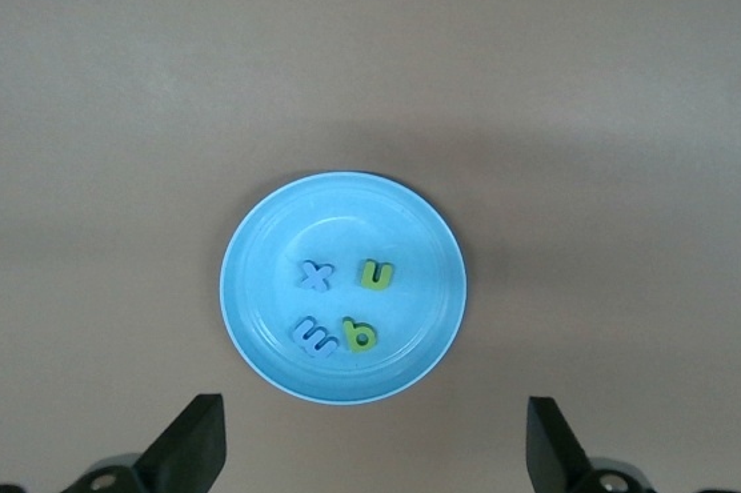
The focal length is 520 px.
1. If you want to line up with the blue plate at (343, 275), is it a left or a right move?
[a] right [b] left
b
2. Compute the distance along the gripper's forward axis from the finger tips to the blue plate.
[a] 0.156 metres [b] 0.050 metres [c] 0.088 metres [d] 0.275 metres
d
